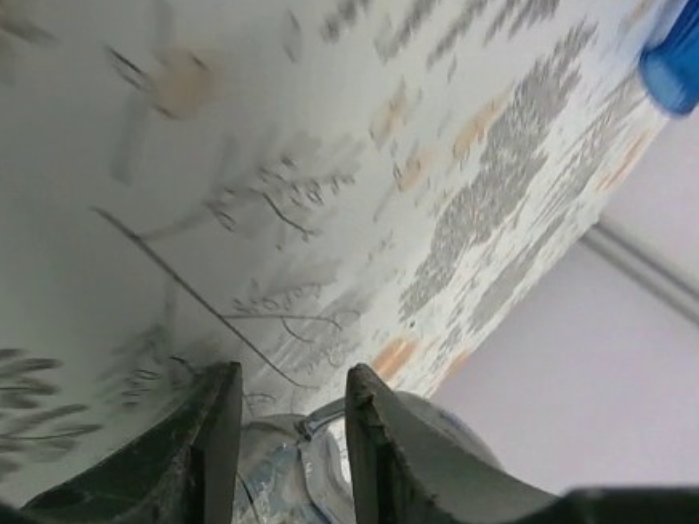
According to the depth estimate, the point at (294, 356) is 0.182 m from the camera.
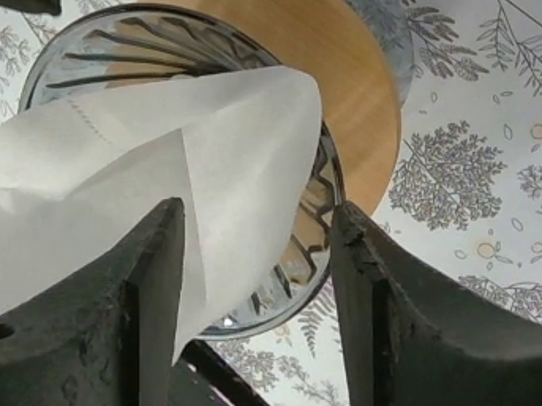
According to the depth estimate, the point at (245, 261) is 0.166 m from the camera.
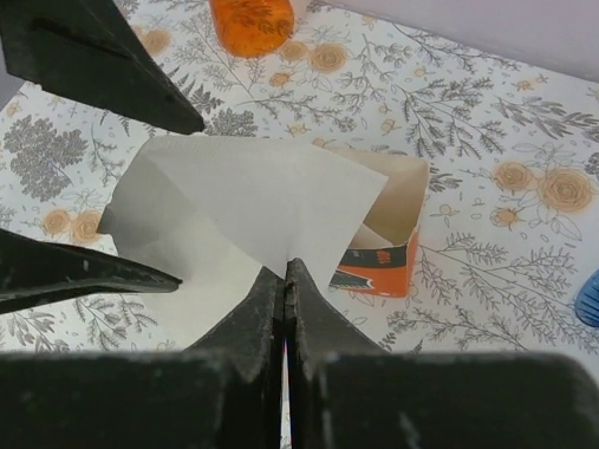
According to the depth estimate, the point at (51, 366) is 0.033 m from the camera.
